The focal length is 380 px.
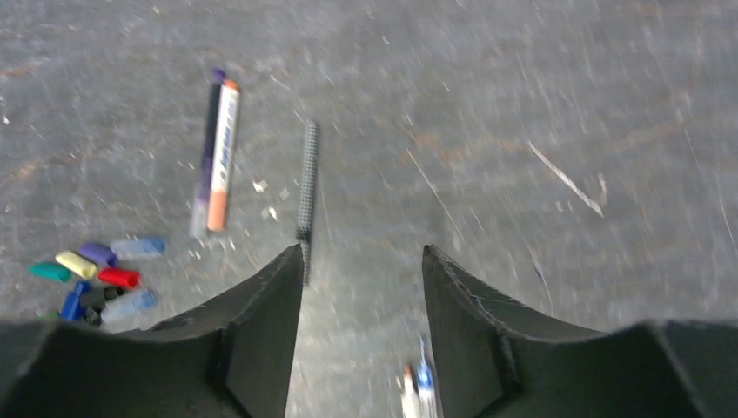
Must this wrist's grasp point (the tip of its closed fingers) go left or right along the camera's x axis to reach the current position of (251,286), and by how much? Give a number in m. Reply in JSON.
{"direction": "left", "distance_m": 0.029}

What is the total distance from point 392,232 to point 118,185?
0.793 ft

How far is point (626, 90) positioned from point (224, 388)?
1.041 feet

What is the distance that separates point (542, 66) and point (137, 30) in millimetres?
351

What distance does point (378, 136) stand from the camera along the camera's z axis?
29.3 cm

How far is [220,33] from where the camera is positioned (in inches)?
12.85

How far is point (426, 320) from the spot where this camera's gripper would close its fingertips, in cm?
14.4

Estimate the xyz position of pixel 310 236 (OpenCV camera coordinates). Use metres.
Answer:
(-0.044, 0.020, 0.292)

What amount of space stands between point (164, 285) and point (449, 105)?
271mm

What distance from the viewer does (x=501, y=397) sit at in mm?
61

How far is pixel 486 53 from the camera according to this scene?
11.32 inches

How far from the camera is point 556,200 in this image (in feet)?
0.876

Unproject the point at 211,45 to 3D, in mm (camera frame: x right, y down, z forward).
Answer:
(-136, -144, 327)

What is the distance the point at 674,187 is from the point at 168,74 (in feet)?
1.337

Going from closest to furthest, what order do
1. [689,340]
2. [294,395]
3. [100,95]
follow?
1. [689,340]
2. [294,395]
3. [100,95]

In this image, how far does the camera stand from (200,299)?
30.1cm

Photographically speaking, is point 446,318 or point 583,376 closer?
point 583,376

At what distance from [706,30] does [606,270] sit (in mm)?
187

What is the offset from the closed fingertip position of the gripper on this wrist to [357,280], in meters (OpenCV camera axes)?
(-0.006, 0.036, 0.133)

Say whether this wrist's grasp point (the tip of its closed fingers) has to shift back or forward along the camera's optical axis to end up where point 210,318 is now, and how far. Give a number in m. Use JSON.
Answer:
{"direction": "back", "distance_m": 0.072}

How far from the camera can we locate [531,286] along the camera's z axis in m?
0.263

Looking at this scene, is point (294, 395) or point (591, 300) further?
point (294, 395)

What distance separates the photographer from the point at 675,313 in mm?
247

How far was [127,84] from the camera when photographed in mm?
336

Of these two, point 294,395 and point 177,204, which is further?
point 177,204

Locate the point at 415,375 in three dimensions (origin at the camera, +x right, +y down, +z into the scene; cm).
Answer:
(3.5, 11.8, 26.8)

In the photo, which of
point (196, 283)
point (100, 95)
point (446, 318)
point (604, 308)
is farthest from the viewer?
point (100, 95)
